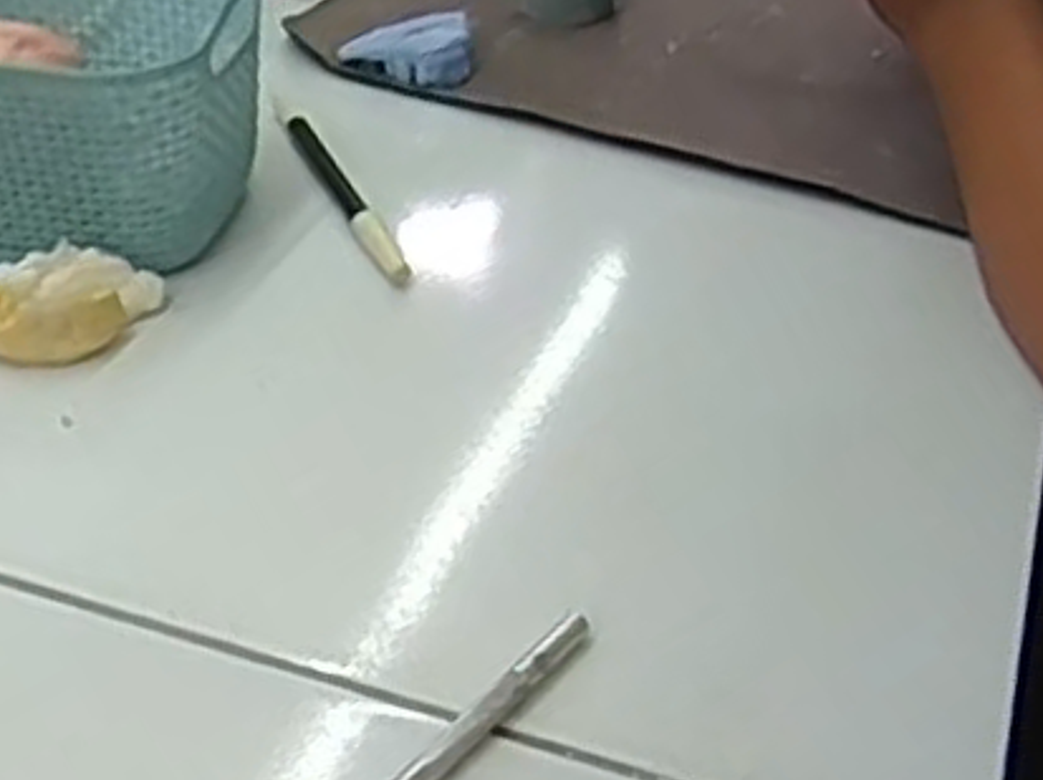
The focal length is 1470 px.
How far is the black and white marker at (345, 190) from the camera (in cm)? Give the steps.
Edges: (288, 110), (407, 285)
True size parallel to the image plane ≈ 8.4 cm
Size in the image = √((407 − 288)² + (285 − 110)²) = 212 px
Distance from the camera = focal length × true size ÷ size in the image = 1470 × 8.4 ÷ 212 = 58.2 cm
